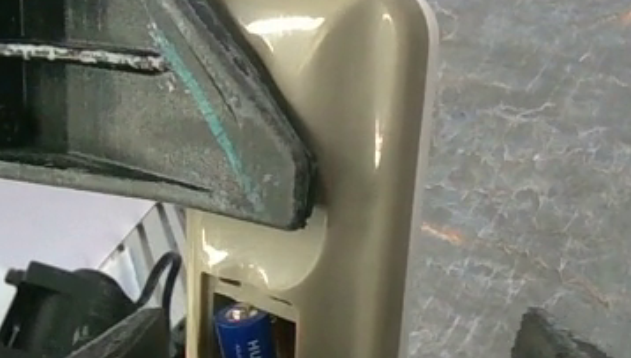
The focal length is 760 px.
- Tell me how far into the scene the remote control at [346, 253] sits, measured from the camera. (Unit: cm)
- 12.8cm, roughly.
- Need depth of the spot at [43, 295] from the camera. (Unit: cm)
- 43.1cm.
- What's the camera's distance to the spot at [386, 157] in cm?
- It's about 12.4cm away.
